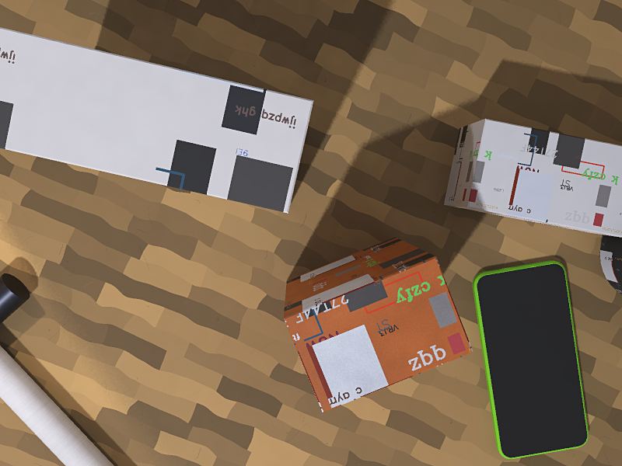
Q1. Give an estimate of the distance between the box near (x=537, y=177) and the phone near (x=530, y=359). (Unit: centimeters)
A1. 16.0

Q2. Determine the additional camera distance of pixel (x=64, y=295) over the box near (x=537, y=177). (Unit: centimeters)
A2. 6.9

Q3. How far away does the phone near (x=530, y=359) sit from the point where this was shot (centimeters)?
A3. 51.9

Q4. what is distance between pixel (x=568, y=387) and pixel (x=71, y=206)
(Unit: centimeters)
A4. 42.4

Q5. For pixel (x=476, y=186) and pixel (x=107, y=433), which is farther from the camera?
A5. pixel (x=107, y=433)

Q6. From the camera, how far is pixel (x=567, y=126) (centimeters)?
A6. 51.5

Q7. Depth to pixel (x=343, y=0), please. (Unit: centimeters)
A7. 50.4

